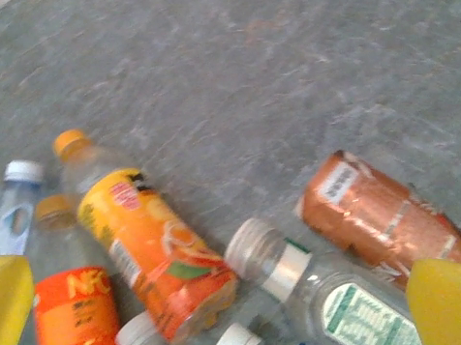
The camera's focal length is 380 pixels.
To line up with the white cap located at (19,169), should the gripper sidestep left or right? Answer: left
From the camera's perspective, does the hand sit right or left of the orange juice bottle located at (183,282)? Answer: right
is the orange juice bottle down or up from the white cap located at (19,169) in the photo? one word answer Answer: down
